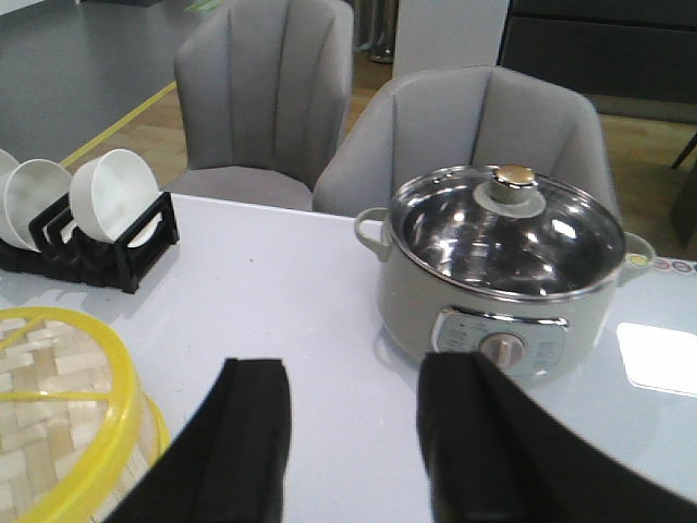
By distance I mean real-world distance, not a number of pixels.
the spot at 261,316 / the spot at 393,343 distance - 16 cm
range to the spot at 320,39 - 131 cm
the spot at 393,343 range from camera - 61 cm
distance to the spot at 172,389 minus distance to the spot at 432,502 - 47 cm
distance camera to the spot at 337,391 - 56 cm
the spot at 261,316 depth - 64 cm
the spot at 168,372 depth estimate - 57 cm
